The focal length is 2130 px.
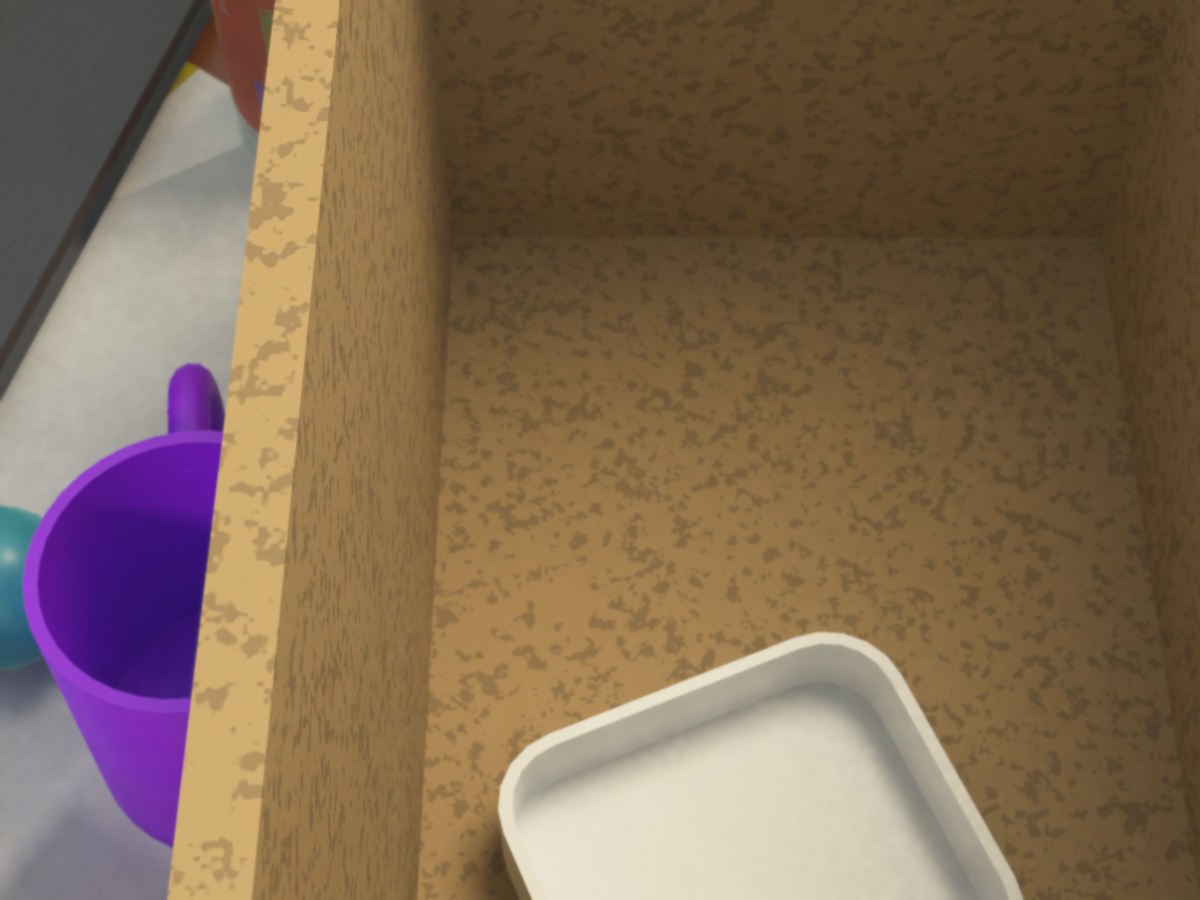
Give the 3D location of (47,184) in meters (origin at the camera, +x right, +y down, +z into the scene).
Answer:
(-0.153, -0.074, 0.590)

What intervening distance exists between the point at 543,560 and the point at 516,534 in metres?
0.01

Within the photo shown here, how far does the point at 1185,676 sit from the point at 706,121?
0.603ft

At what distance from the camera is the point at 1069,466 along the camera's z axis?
0.55 m

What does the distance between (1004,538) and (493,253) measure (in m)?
0.16

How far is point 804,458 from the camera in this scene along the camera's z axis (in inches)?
21.72

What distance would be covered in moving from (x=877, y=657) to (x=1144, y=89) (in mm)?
164

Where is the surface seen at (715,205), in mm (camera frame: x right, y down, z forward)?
(31, -67, 579)

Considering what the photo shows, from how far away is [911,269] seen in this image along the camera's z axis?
0.58 m

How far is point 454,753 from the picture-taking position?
1.664 feet

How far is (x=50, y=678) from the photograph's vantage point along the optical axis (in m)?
0.52

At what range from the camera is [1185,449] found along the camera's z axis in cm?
50.1

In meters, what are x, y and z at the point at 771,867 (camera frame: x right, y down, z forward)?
(0.039, 0.096, 0.488)

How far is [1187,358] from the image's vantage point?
499 millimetres

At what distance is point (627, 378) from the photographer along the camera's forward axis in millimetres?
565

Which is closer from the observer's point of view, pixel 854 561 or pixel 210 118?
pixel 854 561

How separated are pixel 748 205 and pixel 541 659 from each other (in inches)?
5.61

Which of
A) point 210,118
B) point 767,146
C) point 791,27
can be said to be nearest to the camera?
point 791,27

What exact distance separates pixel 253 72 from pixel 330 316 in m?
0.26

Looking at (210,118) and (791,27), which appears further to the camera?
(210,118)

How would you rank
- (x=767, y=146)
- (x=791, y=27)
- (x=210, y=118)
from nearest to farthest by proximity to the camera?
(x=791, y=27)
(x=767, y=146)
(x=210, y=118)

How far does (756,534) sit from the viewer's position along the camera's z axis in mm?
539
